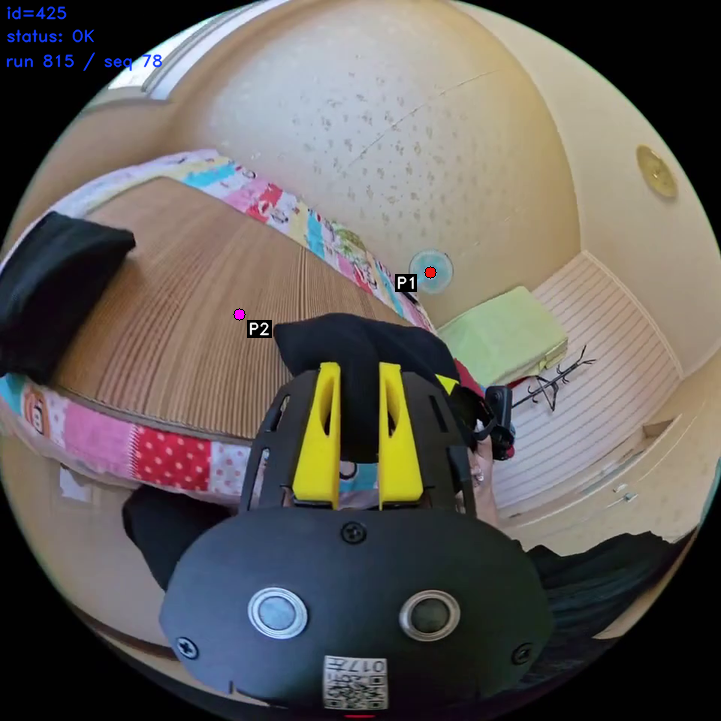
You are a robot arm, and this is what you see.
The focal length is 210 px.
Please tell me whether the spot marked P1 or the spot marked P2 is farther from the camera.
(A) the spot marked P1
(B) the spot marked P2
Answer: A
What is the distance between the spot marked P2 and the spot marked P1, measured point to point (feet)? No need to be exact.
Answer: 6 feet
